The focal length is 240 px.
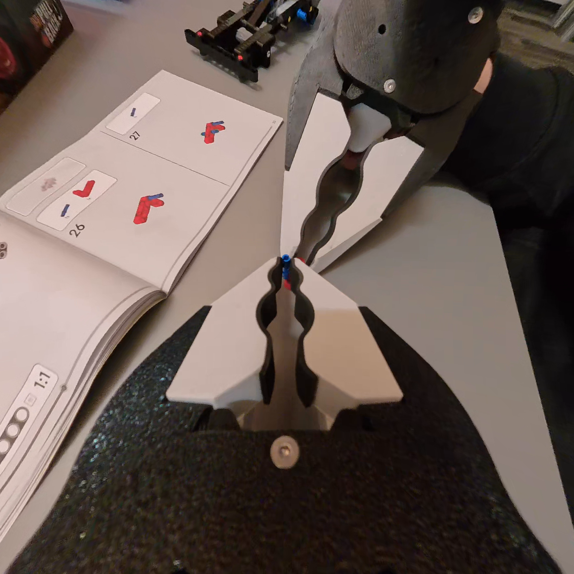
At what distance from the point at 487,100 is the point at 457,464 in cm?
25.2

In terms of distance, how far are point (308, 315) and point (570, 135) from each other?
0.268 m

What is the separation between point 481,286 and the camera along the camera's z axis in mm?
192

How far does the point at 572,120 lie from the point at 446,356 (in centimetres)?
21.1

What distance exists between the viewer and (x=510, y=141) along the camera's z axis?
0.196 meters

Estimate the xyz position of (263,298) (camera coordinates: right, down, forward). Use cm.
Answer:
(-1.0, 0.5, 10.1)

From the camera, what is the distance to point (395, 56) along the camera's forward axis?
0.379 ft

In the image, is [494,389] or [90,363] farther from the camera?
[494,389]

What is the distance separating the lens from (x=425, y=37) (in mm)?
112

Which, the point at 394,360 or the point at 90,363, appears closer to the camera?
the point at 394,360

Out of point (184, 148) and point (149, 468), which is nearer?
point (149, 468)

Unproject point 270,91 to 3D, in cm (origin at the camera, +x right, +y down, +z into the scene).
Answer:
(-1.7, -20.0, 24.6)

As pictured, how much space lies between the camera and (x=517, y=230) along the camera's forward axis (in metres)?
0.247

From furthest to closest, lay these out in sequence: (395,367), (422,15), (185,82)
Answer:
(185,82)
(422,15)
(395,367)

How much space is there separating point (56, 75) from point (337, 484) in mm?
350

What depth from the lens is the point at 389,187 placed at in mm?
137

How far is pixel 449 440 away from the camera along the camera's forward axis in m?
0.056

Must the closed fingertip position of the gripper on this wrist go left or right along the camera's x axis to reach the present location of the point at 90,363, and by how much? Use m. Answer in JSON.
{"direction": "left", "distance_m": 0.095}

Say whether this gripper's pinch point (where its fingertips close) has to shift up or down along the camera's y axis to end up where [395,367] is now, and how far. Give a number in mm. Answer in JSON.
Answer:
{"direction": "down", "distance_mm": 39}

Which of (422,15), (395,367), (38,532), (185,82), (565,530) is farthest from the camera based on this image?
(185,82)

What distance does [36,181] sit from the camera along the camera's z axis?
16.8cm

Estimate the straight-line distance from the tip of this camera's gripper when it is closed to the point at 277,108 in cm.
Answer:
18.2

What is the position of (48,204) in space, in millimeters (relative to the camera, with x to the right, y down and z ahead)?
(-161, -56, 162)

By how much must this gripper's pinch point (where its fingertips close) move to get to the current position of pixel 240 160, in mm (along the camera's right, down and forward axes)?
(-39, -93, 52)

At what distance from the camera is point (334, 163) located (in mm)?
138

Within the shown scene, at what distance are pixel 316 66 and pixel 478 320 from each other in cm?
19.7
